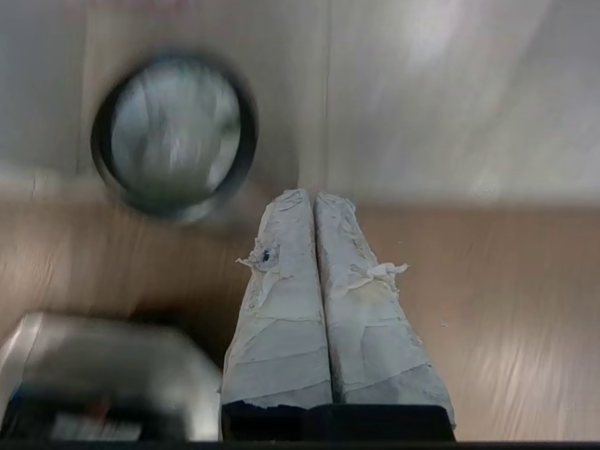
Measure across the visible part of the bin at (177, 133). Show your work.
Actual size ≈ 20.8 cm
Opposite edges: (101, 100), (251, 165)
Size in the image = √((251 - 101)² + (165 - 100)²) = 163 px
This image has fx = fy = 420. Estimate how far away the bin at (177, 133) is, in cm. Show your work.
Distance from the camera = focal length · actual size / size in the image = 420 · 20.8 / 163 = 53.6 cm
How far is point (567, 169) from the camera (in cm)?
74.5
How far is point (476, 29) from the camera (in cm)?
78.8
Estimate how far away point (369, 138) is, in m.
0.806
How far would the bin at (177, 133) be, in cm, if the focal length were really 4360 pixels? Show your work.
Distance from the camera = focal length · actual size / size in the image = 4360 · 20.8 / 163 = 556.4 cm
